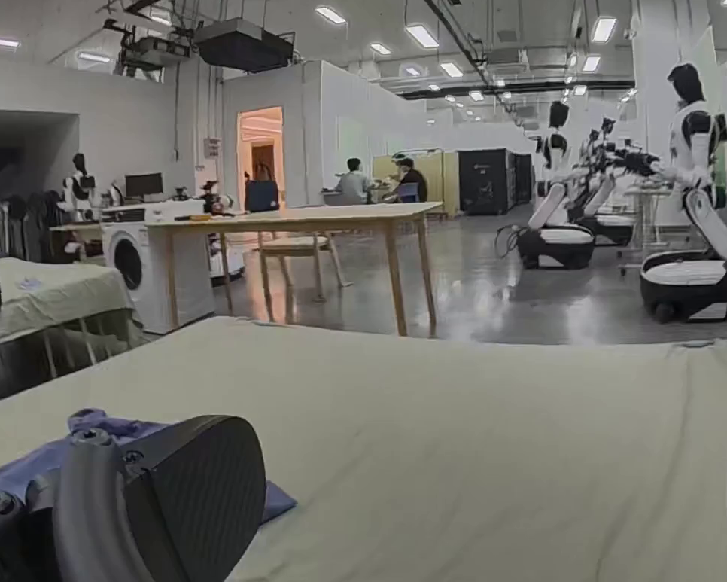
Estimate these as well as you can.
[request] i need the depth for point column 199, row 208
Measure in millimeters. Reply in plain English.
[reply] Along the camera's viewing axis, point column 199, row 208 is 3002 mm out.
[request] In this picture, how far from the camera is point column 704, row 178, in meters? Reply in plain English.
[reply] Seen from the camera, point column 704, row 178 lies at a depth of 1.689 m.
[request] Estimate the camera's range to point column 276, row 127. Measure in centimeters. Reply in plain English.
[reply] Point column 276, row 127 is at a depth of 770.5 cm.
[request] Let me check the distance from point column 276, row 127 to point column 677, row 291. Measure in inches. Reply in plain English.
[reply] Point column 677, row 291 lies at a distance from point column 276, row 127 of about 291.3 in.
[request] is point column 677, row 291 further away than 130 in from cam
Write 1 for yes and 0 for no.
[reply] 0
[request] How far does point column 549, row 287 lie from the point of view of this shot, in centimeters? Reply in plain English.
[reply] The estimated depth of point column 549, row 287 from the camera is 315.6 cm.
